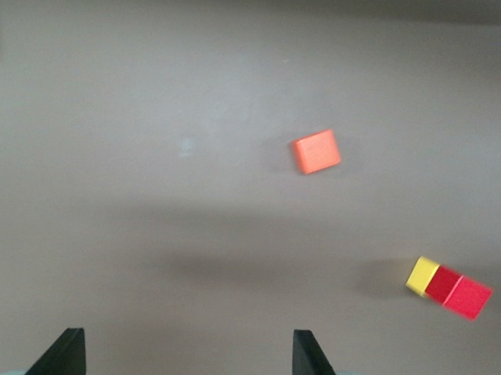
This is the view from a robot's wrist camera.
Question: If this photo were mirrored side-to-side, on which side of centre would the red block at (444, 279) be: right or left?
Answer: left

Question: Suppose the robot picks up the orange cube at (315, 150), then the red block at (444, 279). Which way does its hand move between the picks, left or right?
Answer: right

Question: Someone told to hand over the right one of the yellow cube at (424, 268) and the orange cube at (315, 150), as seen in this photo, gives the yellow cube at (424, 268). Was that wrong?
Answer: no

